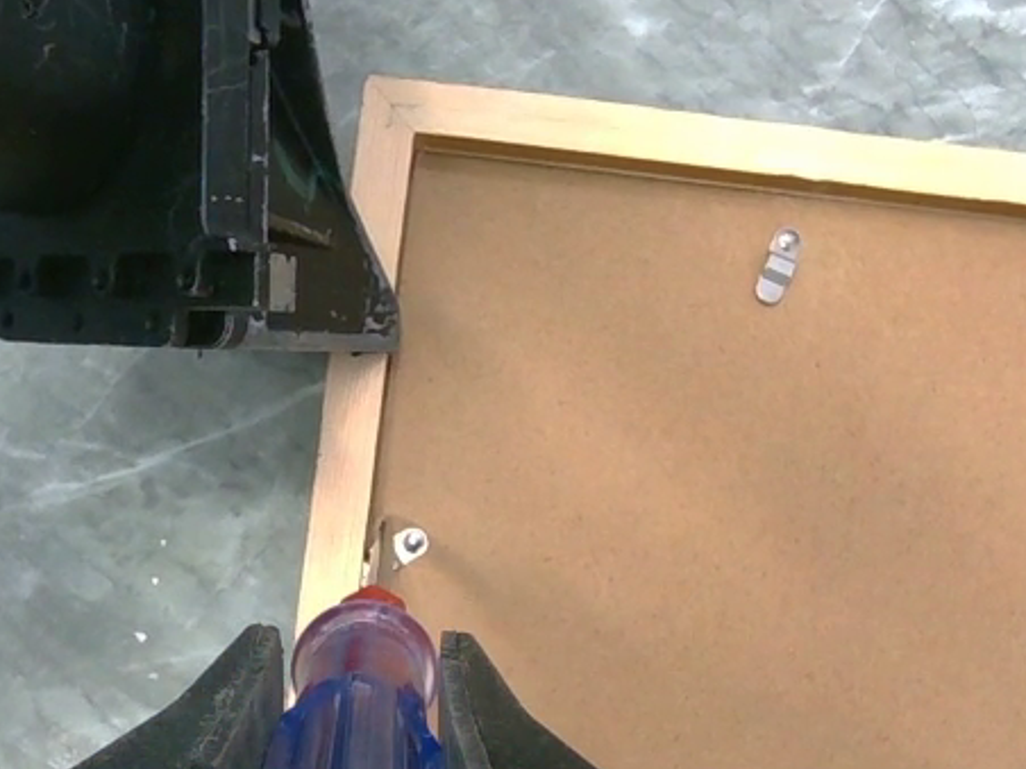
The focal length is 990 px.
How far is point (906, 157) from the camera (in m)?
0.26
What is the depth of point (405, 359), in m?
0.26
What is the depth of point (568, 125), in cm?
25.9
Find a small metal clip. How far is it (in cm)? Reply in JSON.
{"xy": [779, 268], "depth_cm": 26.4}
